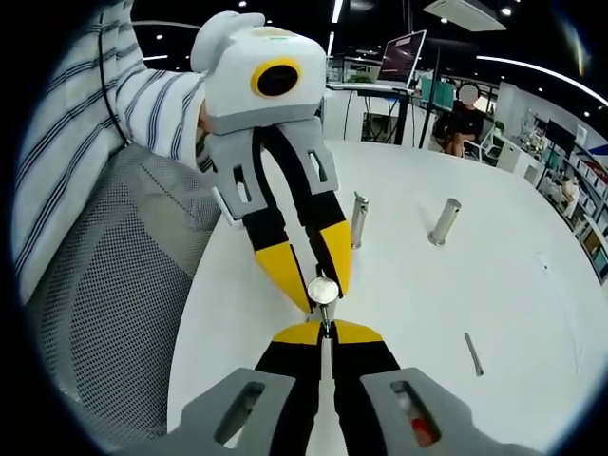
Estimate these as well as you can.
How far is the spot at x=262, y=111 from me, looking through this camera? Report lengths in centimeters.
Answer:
About 10.3cm.
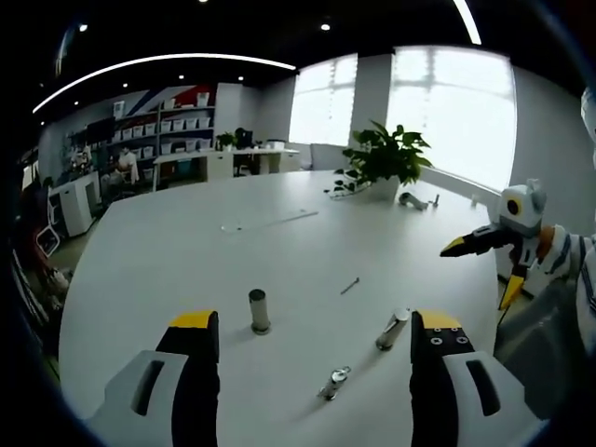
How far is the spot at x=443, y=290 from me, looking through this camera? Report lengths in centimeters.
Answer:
About 31.8cm.
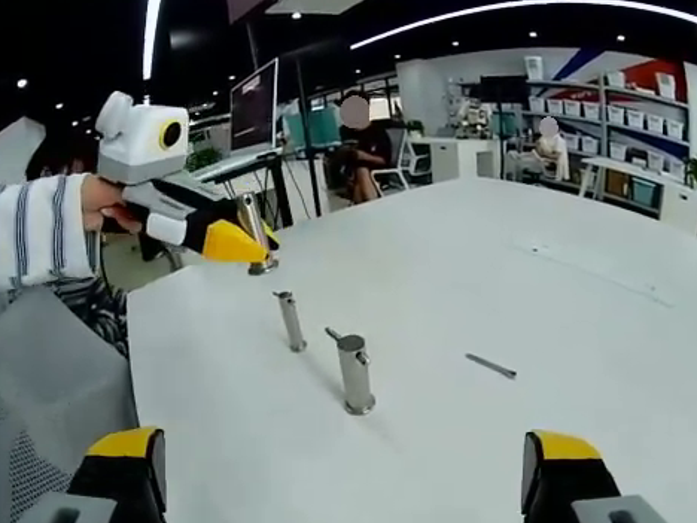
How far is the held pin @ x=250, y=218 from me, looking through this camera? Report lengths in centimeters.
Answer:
About 22.8cm.
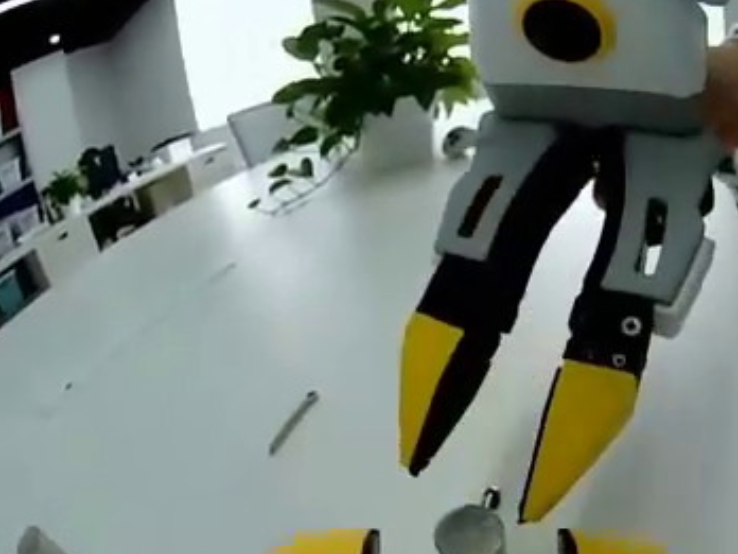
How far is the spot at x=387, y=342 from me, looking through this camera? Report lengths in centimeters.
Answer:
About 31.7cm.
